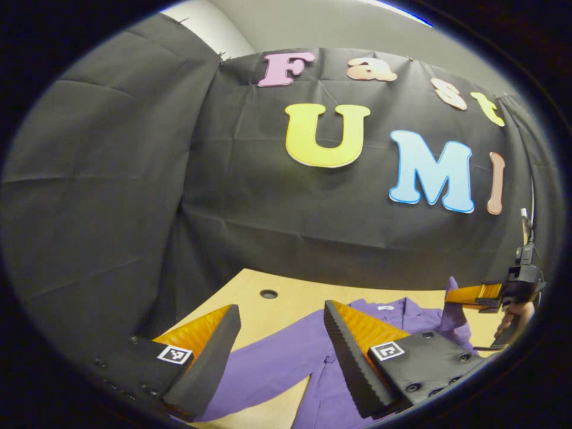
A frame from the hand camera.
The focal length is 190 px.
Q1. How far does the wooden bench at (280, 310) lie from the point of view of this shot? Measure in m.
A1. 0.460 m

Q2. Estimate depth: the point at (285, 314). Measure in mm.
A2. 445 mm

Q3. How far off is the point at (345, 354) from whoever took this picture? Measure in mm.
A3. 73 mm

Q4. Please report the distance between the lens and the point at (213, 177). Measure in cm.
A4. 87.7 cm

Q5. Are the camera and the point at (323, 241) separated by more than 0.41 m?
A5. yes

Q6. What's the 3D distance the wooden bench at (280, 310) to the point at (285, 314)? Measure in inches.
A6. 0.8 in

